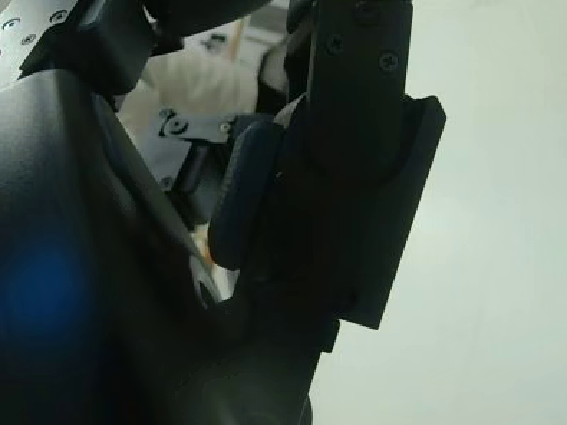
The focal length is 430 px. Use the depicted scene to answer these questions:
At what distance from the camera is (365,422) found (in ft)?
0.994

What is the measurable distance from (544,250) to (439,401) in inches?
3.79

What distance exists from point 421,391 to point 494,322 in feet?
0.207

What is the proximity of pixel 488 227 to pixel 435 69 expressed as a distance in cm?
14.4

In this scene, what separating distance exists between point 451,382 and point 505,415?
0.036 meters

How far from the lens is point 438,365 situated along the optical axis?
253 mm

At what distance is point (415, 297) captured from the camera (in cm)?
28.7

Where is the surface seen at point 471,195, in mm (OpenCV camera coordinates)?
(108, -10, 262)

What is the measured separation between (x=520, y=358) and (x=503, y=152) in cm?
10.6

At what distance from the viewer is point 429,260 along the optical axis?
28.2 centimetres

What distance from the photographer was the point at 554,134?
221 millimetres

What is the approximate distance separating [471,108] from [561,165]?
0.081 metres

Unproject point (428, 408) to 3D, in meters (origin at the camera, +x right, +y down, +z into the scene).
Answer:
(0.078, 0.106, 0.252)

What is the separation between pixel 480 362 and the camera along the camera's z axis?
228 millimetres

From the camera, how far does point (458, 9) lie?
323mm

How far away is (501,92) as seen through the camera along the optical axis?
26.1cm

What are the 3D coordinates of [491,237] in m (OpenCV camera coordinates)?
(0.109, 0.013, 0.242)

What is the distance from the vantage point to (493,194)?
0.814 ft
